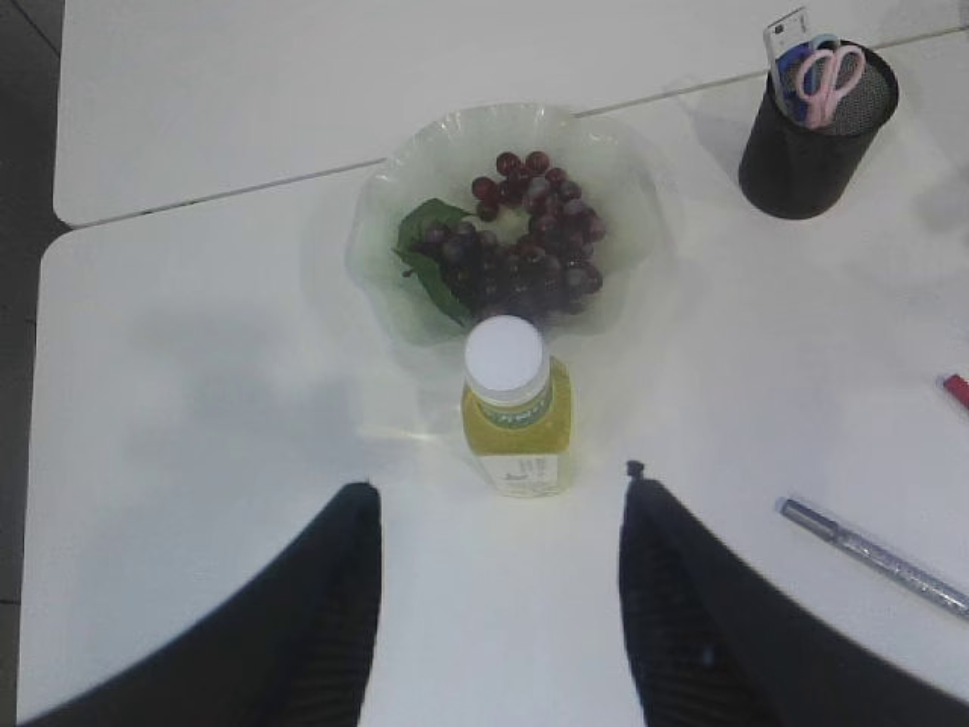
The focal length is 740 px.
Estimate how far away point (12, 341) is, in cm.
111.6
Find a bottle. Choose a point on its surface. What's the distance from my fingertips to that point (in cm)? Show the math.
Where the fingertips would meet: at (500, 536), depth ≈ 12.0 cm
Bottle: at (517, 402), depth ≈ 35.0 cm
Ahead = object depth - fingertip depth = 35.0 - 12.0 = 23.0 cm
Right of the fingertips ≈ 1.2 cm
Down from the fingertips ≈ -0.3 cm
Straight-line distance = √(ahead² + right² + down²) = √(23.0² + 1.2² + (-0.3)²) = 23.0 cm
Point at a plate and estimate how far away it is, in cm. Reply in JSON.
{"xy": [456, 150], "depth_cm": 59.6}
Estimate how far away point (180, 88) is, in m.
0.71
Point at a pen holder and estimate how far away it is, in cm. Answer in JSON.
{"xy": [795, 167], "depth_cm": 52.4}
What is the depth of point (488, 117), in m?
0.59
